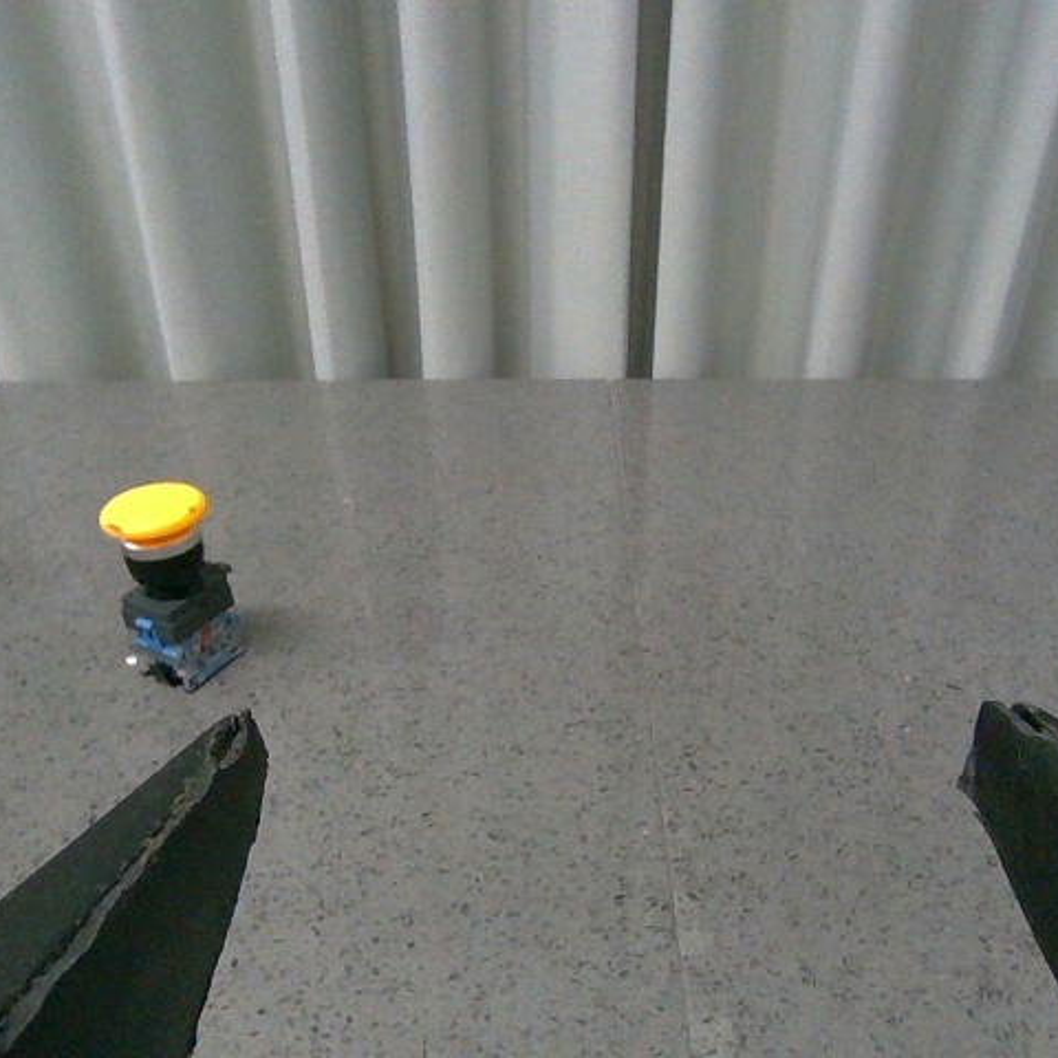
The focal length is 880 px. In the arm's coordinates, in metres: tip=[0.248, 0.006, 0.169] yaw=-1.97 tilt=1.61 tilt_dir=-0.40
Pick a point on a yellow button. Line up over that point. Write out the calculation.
Yellow button: pixel (170, 583)
Going straight down, the gripper lands: below the image
Error right in the image ≈ -0.144 m
Error up in the image ≈ 0.205 m
Image right, in the arm's axes = (cos(yaw), sin(yaw)) = (cos(-1.97), sin(-1.97)) = (-0.389, -0.921)
Image up, in the arm's axes = (-sin(yaw), cos(yaw)) = (0.921, -0.389)
Move = error right × image right + error up × image up = -0.144 × (-0.389, -0.921) + 0.205 × (0.921, -0.389) = (0.245, 0.053) m
Target = tip + move = (0.248, 0.006) + (0.245, 0.053) = (0.493, 0.059) m
Distance to move = √(0.245² + 0.053²) = 0.251 m
Lined up before moving (within 0.02 m)? 0.251 ≥ 0.02, so no
